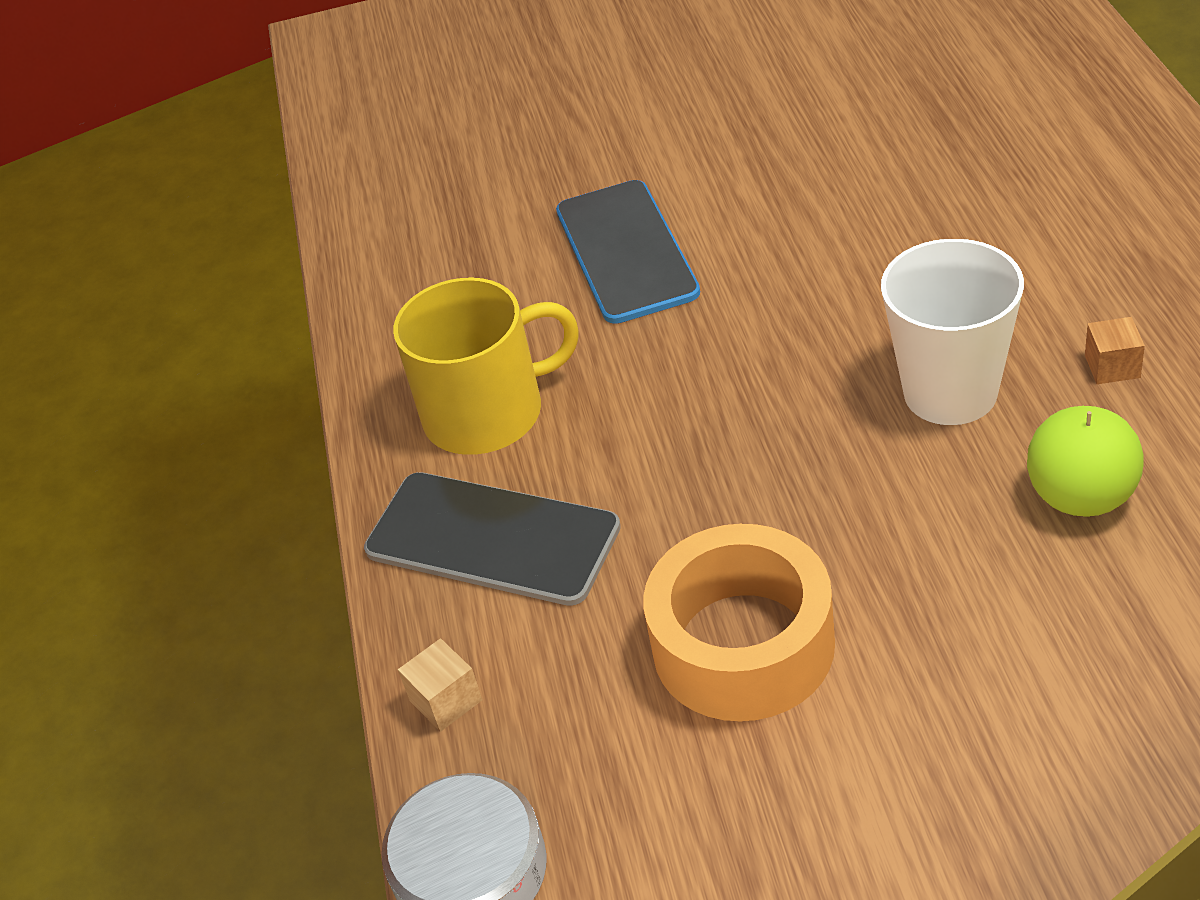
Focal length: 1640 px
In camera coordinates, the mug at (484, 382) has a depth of 107.7 cm.
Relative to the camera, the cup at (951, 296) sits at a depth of 108.2 cm.
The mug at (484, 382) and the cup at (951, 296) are 31.3 cm apart.
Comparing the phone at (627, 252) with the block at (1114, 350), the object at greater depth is the phone.
